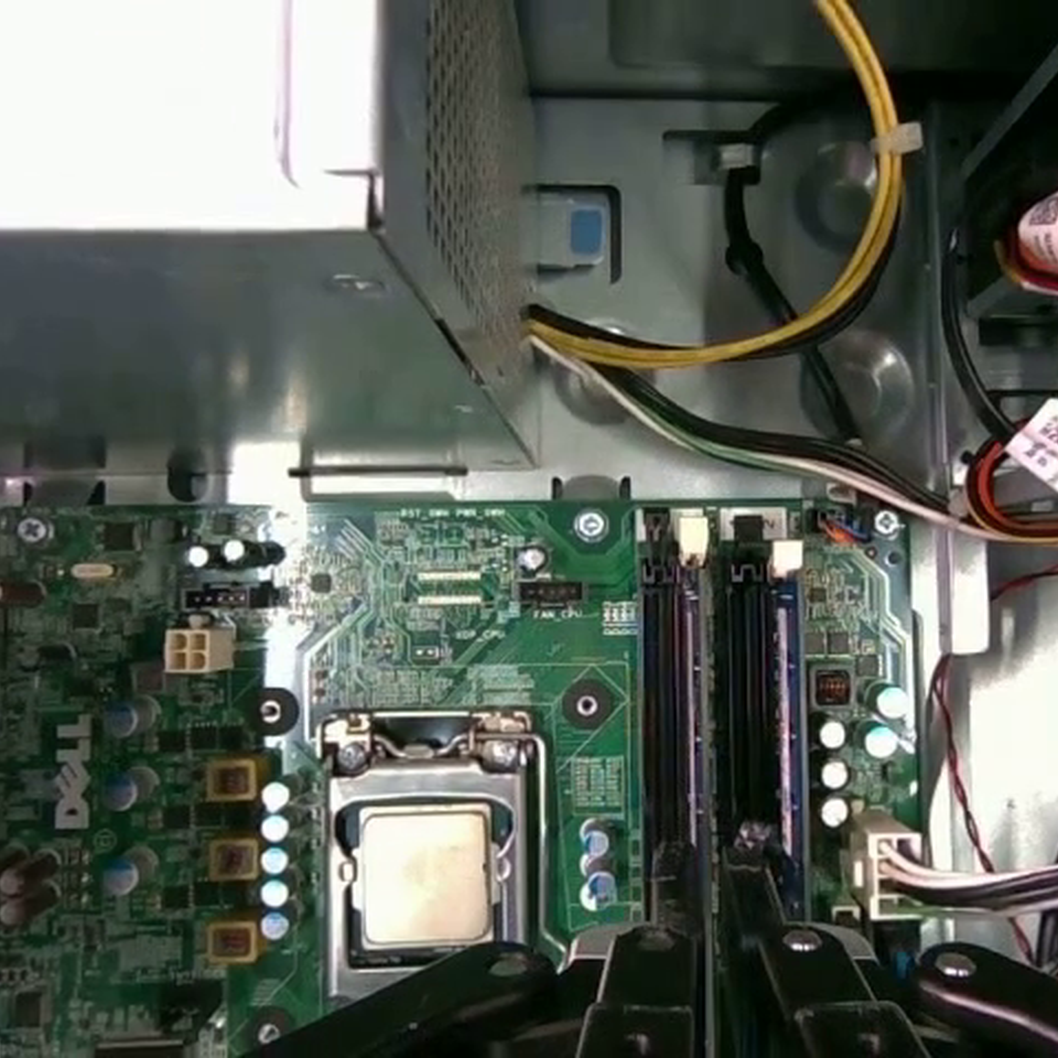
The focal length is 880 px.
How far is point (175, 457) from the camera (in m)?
0.195
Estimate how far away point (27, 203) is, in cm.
7.1
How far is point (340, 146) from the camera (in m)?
0.072
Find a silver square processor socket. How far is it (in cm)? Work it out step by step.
Position in the image: (422, 893)
Opposite edges: (423, 805), (423, 946)
Size in the image = 946 - 805 = 141 px
Real size ≈ 3.3 cm
Depth = focal length · real size / size in the image = 880 · 3.3 / 141 = 20.6 cm
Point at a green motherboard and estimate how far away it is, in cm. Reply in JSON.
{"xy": [177, 677], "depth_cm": 20.5}
